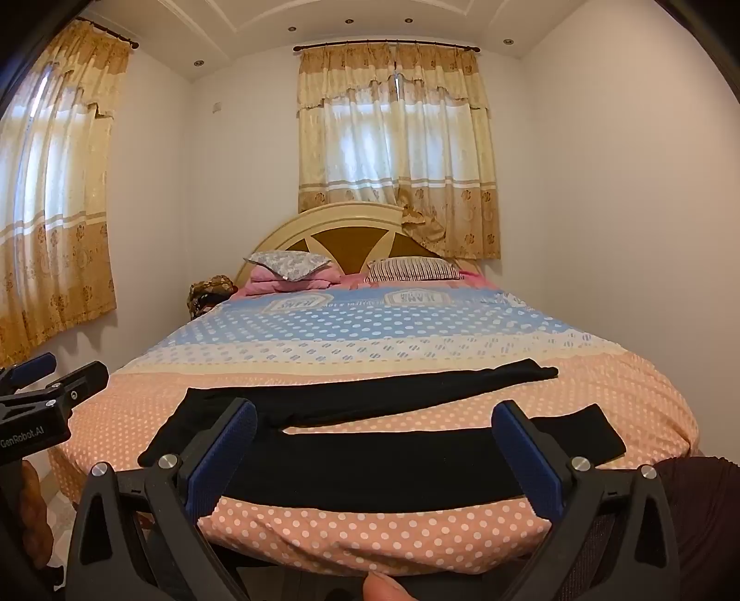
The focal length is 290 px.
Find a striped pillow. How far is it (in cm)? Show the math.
Position in the image: (399, 268)
Edges: (368, 270), (456, 267)
Apparent span = √((456 - 368)² + (270 - 267)²) = 88 px
True span ≈ 56.8 cm
Distance = focal length · true span / apparent span = 290 · 56.8 / 88 = 187.2 cm
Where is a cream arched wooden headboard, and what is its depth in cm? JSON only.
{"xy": [355, 234], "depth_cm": 200.6}
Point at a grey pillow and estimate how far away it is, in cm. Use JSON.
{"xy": [291, 266], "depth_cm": 157.7}
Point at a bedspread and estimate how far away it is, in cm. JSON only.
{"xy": [332, 334], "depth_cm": 92.8}
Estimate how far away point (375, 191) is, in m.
1.970
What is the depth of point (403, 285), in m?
1.644
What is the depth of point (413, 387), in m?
0.559
